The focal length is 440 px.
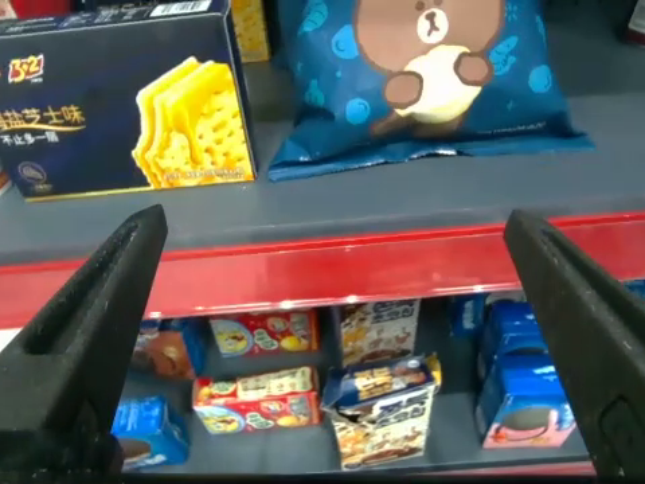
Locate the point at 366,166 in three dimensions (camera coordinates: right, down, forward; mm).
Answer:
(29, -50, 294)

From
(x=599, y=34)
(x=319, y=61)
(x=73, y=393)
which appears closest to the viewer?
(x=73, y=393)

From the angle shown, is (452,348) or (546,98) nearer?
(546,98)

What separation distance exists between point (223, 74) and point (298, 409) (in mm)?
445

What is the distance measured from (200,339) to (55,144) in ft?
1.449

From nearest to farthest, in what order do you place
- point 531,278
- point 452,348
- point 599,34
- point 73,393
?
point 73,393, point 531,278, point 599,34, point 452,348

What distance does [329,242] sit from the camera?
0.253m

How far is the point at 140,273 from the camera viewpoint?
0.104 metres

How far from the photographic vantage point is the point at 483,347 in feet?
1.960

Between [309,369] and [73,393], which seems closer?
[73,393]

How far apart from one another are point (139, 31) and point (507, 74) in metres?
0.207

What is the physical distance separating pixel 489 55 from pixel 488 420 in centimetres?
43.4

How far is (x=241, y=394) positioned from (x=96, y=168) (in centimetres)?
35.4

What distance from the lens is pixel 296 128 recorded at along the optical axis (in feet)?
0.973

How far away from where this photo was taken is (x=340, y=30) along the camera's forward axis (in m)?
0.260

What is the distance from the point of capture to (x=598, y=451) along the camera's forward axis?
89 mm

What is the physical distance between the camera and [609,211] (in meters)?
0.263

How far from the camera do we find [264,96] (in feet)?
1.262

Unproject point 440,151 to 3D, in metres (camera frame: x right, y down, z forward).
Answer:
(0.077, -0.060, 0.295)

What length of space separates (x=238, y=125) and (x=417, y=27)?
0.115 m

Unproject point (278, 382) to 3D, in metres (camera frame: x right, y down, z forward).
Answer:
(-0.054, 0.175, 0.552)

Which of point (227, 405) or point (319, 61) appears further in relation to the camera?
point (227, 405)

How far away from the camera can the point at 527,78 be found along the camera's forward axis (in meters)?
0.268
